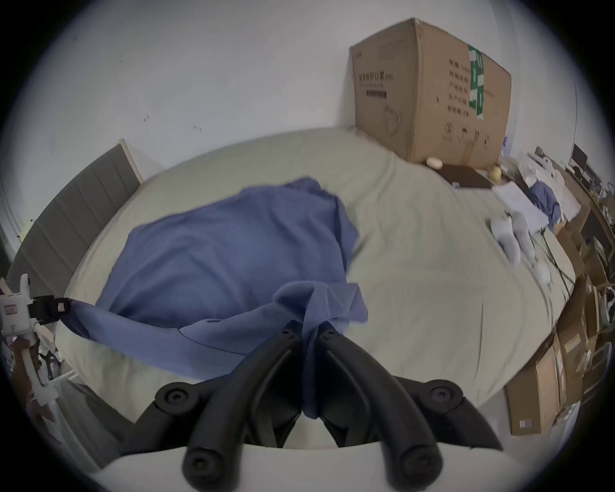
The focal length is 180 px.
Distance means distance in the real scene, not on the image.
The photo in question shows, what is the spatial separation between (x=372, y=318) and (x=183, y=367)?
0.231 meters

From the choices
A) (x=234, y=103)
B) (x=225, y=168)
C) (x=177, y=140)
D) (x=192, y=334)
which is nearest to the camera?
(x=192, y=334)

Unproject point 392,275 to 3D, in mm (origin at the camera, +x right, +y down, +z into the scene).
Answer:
(122, 41, 241)

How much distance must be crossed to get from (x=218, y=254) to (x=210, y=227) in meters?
0.087

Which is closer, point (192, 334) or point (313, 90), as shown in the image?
point (192, 334)

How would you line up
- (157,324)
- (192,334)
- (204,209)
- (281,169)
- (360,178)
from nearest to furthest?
(192,334), (157,324), (204,209), (360,178), (281,169)

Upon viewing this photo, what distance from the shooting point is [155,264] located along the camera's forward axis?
1.003ft

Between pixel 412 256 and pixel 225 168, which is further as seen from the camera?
pixel 225 168

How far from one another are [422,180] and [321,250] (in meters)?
0.374

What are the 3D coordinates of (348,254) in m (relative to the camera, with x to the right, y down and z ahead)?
(0.060, 0.012, 0.261)

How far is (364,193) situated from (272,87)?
0.858 m

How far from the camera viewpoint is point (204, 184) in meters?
0.537

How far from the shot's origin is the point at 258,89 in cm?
70.9

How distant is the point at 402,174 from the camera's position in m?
0.435

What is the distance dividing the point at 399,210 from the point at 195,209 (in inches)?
18.54

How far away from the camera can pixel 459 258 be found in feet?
0.785

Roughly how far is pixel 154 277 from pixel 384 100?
0.898 meters

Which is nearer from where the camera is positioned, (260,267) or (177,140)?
(260,267)

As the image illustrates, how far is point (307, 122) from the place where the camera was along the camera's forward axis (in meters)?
0.884

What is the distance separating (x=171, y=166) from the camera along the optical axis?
919mm

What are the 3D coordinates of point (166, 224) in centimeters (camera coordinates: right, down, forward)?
(-37.2, -5.9, 38.6)

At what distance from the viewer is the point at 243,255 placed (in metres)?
0.283

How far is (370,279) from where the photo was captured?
0.794 ft
